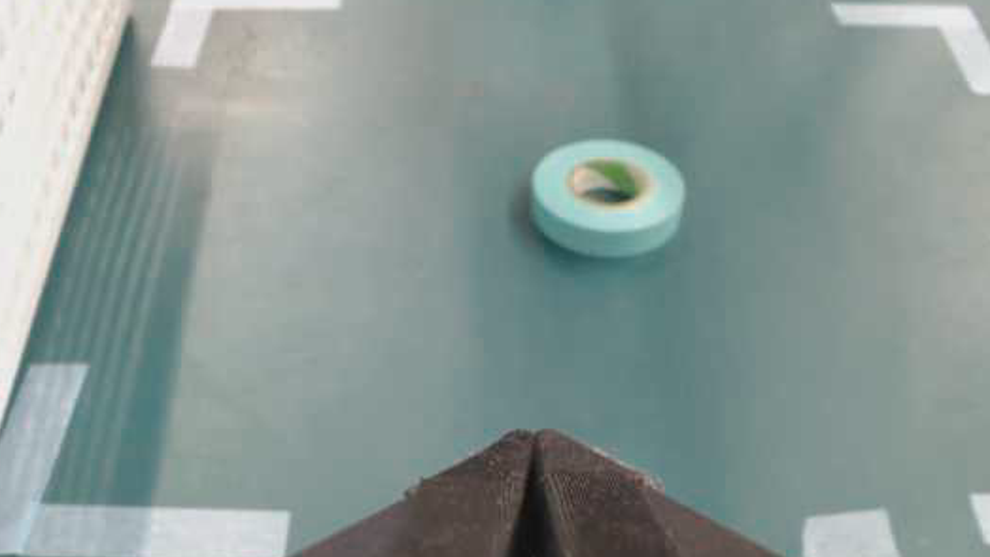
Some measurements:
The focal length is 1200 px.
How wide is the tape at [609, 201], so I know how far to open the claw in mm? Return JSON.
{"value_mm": 52}
